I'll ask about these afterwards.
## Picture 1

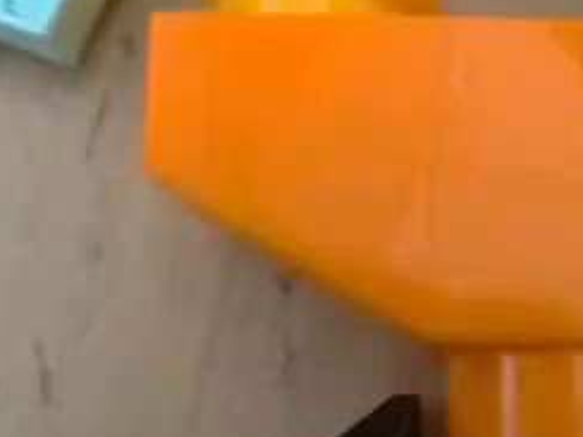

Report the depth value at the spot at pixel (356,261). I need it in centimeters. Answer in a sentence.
The camera is 8.5 cm from the spot at pixel (356,261).
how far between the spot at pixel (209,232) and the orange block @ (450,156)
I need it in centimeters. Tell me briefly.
approx 4.7 cm
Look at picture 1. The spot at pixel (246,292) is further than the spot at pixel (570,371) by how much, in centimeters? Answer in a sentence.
Depth difference is 3.4 cm.
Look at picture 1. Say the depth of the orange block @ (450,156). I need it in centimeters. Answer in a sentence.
The orange block @ (450,156) sits about 8.4 cm away.
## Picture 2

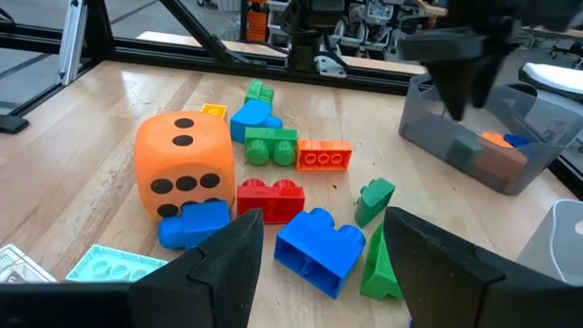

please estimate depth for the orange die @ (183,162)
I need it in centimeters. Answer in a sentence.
The camera is 24.3 cm from the orange die @ (183,162).
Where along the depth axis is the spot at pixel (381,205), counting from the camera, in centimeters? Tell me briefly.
About 31.5 cm from the camera.
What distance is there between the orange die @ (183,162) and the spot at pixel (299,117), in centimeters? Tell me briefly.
Roughly 25.8 cm in a straight line.
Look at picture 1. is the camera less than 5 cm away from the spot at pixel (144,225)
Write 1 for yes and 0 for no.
0
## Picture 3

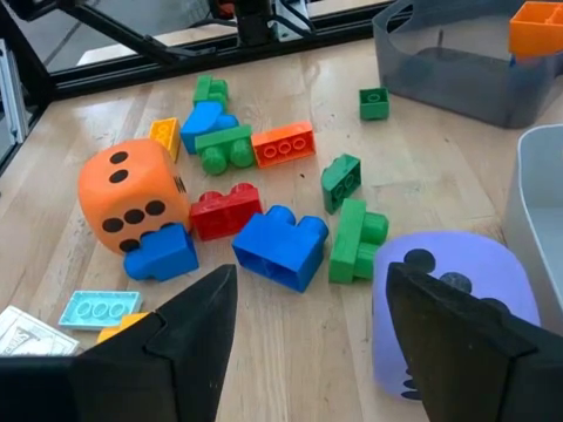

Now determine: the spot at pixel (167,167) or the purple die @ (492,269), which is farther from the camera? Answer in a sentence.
The spot at pixel (167,167) sits farther back.
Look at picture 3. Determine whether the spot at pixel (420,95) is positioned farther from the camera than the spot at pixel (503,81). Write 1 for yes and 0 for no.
1
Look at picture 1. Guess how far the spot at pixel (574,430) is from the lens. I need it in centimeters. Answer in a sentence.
That's 8.2 cm.
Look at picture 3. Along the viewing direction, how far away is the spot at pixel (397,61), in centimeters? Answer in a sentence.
I'd say 42.3 cm.
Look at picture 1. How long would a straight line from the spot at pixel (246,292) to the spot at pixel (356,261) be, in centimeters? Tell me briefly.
Approximately 3.5 cm.
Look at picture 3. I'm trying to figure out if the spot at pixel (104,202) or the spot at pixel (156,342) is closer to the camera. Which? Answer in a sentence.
I'd say the spot at pixel (156,342).
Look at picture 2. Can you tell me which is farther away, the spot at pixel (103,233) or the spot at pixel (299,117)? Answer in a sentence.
The spot at pixel (299,117) is more distant.
